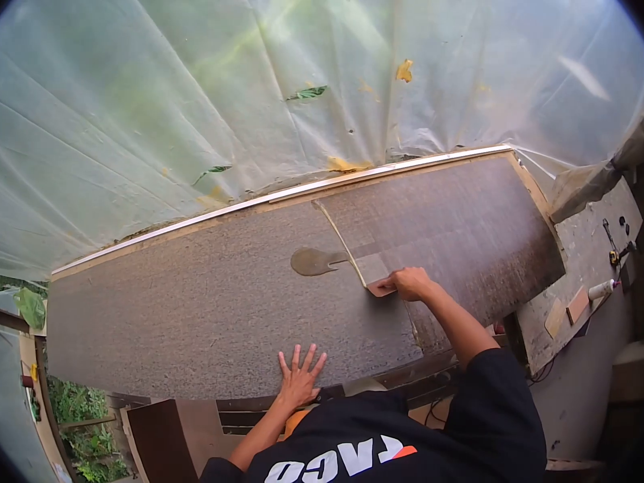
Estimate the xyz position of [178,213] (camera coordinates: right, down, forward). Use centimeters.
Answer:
(-48.9, -9.2, 74.3)

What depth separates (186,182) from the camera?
599 mm

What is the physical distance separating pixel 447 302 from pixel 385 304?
0.717 feet

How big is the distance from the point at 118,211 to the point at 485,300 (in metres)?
1.204

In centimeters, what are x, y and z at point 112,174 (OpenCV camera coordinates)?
(-53.1, -16.5, 44.2)

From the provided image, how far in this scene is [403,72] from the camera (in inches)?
17.59

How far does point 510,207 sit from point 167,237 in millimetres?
1234

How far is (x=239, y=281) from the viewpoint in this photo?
2.244 feet

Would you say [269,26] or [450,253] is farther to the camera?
[450,253]

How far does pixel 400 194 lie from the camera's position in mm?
744

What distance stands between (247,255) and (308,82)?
50.5 centimetres

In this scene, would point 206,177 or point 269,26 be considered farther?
point 206,177

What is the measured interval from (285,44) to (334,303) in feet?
1.961

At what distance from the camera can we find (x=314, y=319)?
2.063ft

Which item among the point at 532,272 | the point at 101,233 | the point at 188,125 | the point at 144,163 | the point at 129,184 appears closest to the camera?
the point at 188,125

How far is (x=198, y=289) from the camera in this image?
0.684 m

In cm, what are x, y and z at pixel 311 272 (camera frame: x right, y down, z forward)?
(-2.9, 8.5, 68.2)

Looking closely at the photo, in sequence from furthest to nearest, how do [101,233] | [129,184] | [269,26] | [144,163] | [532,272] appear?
[101,233]
[532,272]
[129,184]
[144,163]
[269,26]

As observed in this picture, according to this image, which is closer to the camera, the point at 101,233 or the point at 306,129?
the point at 306,129

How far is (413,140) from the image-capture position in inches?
29.47

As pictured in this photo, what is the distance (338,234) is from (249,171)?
31.6 cm

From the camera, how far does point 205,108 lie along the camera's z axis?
0.380 metres

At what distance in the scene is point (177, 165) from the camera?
520mm
